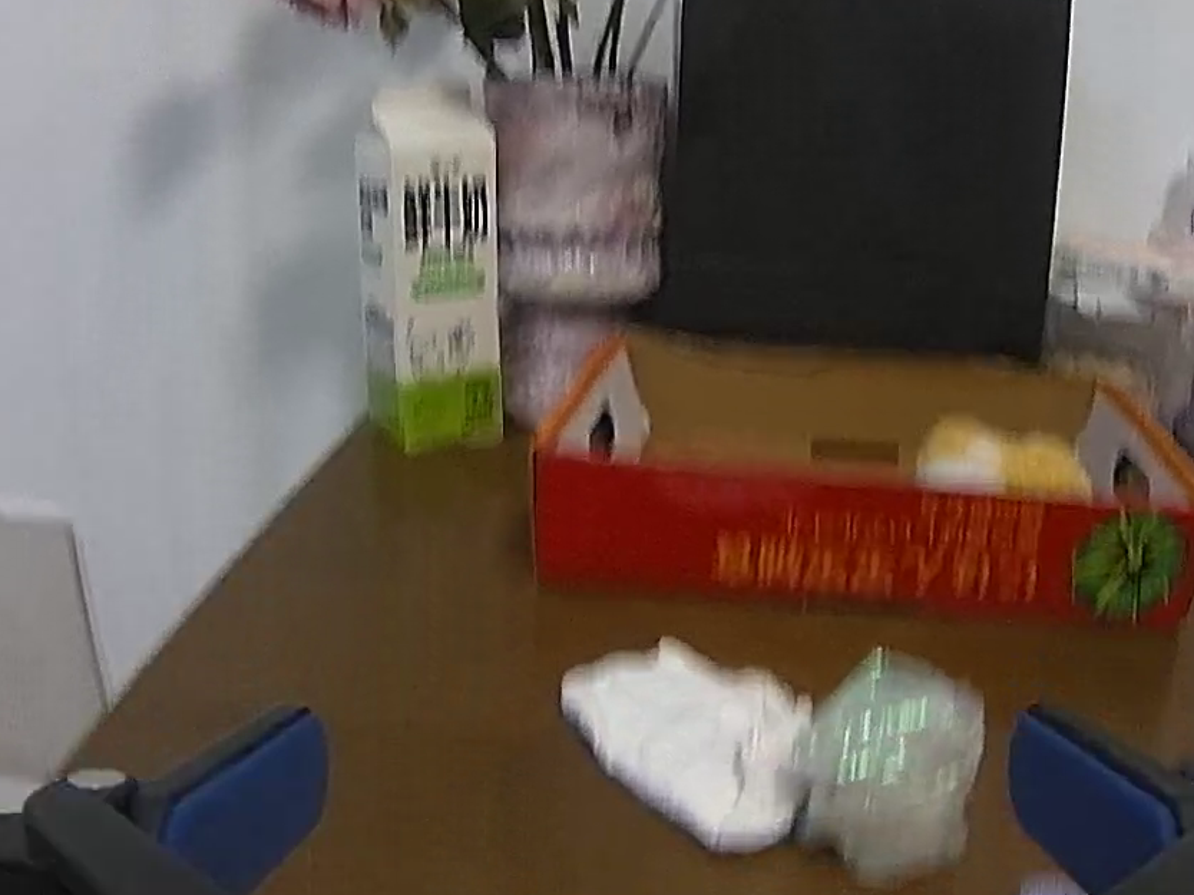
The real-world distance between the milk carton at (424,151) and the plastic bag at (886,765) is approximately 0.473 metres.
Seen from the camera, the red cardboard box at (694,468) lies at a depth of 0.484 metres.
The length of the milk carton is about 0.236 metres.
Out of the milk carton and the plastic bag, the one further from the camera is the milk carton.
The width across the milk carton works out to 0.088 metres.
